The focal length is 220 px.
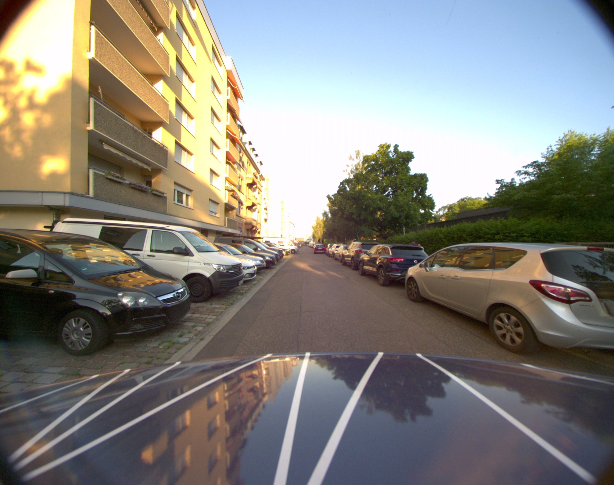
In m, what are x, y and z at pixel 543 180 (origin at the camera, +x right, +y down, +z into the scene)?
(11.35, -3.13, 10.40)

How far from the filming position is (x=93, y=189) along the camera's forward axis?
27.5 ft

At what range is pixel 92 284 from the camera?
10.9ft

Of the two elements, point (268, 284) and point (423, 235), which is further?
point (423, 235)

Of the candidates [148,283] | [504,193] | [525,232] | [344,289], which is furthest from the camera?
[504,193]

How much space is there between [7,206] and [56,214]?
3.76 ft

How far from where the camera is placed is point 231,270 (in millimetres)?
5981

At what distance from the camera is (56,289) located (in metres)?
3.00

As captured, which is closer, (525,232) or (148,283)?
(148,283)

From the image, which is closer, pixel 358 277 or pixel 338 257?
pixel 358 277

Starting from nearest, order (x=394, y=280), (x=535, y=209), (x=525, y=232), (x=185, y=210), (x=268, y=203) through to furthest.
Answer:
(x=394, y=280), (x=525, y=232), (x=535, y=209), (x=185, y=210), (x=268, y=203)

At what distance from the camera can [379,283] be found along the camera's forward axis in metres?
7.96

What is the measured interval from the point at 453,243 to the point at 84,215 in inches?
673

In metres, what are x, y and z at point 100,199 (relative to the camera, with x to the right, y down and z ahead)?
(-8.33, -1.84, 8.62)

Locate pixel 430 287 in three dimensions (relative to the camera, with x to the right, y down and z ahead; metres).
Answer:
(2.75, 0.96, 4.84)

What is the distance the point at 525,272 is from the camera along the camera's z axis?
3.01 metres

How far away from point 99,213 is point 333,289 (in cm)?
937

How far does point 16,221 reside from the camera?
25.8 ft

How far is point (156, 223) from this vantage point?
1223 centimetres

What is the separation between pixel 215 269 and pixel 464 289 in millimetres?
5469

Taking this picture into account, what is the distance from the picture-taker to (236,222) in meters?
25.4

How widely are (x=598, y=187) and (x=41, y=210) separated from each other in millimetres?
21877

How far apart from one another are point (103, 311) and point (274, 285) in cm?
616
